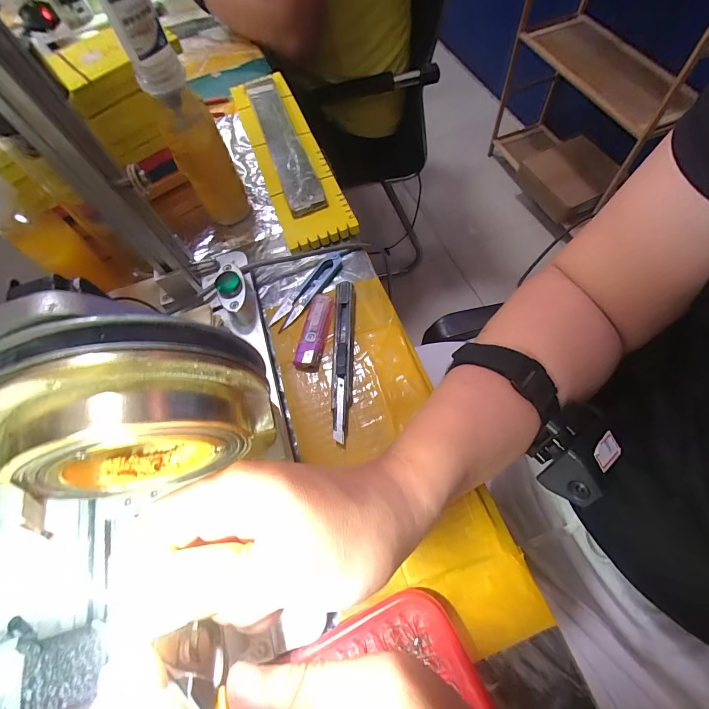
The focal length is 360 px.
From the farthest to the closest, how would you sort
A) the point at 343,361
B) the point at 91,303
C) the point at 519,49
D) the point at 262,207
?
the point at 519,49 > the point at 262,207 > the point at 343,361 > the point at 91,303

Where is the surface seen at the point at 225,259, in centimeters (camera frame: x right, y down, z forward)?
(-13.8, -10.1, 38.3)

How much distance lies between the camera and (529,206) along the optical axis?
4.318ft

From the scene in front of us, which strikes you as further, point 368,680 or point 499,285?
point 499,285

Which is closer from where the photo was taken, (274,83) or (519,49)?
(274,83)

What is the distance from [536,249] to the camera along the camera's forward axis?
1.381 meters

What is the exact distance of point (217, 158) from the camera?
0.373 metres

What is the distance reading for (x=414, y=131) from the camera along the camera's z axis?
928 mm

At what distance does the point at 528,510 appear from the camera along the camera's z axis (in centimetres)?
37.2

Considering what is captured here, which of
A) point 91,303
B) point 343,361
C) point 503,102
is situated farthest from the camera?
point 503,102

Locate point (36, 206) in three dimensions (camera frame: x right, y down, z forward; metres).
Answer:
(-0.314, -0.146, 0.354)

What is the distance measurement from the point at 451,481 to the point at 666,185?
21.6 centimetres

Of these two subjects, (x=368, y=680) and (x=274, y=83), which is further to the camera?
(x=274, y=83)

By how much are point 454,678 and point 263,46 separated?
3.021ft

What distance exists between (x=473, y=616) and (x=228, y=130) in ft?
2.116

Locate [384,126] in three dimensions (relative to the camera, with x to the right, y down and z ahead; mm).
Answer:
(71, -549, 863)

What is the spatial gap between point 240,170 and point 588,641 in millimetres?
667

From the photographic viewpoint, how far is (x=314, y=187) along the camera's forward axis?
42.5 centimetres

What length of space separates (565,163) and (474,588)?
145.0cm

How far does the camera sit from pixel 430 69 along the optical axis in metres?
0.746

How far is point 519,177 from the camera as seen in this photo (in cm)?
132.5

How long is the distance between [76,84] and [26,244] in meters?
0.161

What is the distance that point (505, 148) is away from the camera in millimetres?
1528
